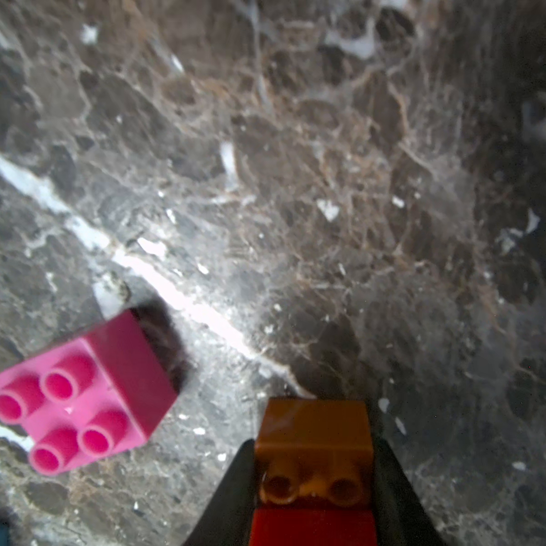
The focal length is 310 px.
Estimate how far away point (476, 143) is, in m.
0.077
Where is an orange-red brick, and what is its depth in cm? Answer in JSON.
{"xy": [314, 527], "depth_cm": 7.8}
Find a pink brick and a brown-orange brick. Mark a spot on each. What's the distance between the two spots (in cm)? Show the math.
Pink brick: pixel (84, 401), depth ≈ 8.1 cm
Brown-orange brick: pixel (314, 425), depth ≈ 8.8 cm
Difference in the image plane ≈ 6.2 cm
Depth difference = 8.8 - 8.1 = 0.7 cm
Distance = √(difference in the image plane² + depth difference²) = √(6.2² + 0.7²) = 6.2 cm
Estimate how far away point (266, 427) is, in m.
0.087
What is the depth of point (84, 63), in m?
0.077
